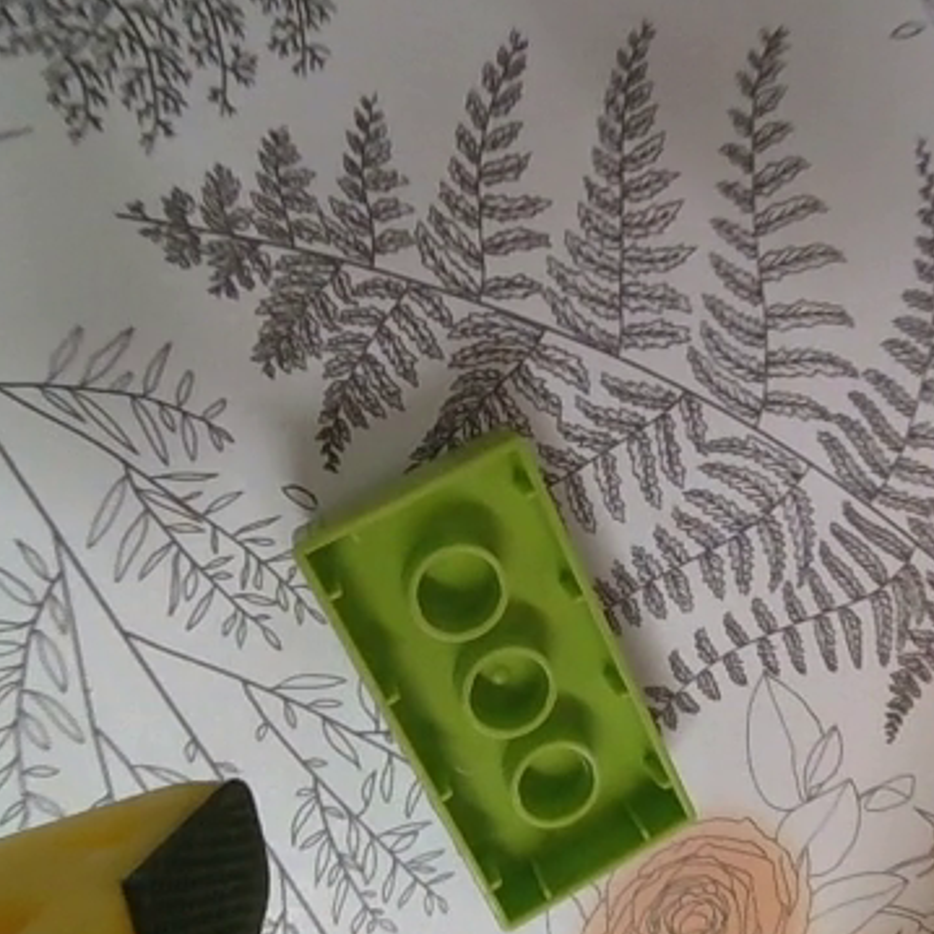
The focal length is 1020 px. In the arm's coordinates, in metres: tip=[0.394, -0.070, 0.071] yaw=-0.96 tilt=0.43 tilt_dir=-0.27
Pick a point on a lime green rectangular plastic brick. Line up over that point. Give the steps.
Lime green rectangular plastic brick: pixel (453, 589)
Where the gripper would land: (491, 655)
Offset right in the image ≈ -0.004 m
Offset up in the image ≈ 0.009 m
Image right, in the arm's axes = (cos(yaw), sin(yaw)) = (cos(-0.96), sin(-0.96)) = (0.574, -0.819)
Image up, in the arm's axes = (-sin(yaw), cos(yaw)) = (0.819, 0.574)
Move = offset right × image right + offset up × image up = -0.004 × (0.574, -0.819) + 0.009 × (0.819, 0.574) = (0.005, 0.008) m
New position = tip + move = (0.394, -0.070) + (0.005, 0.008) = (0.399, -0.062) m
Length of the move = √(0.005² + 0.008²) = 0.009 m
Lined up to begin with (within 0.02 m)? 0.009 < 0.02, so yes
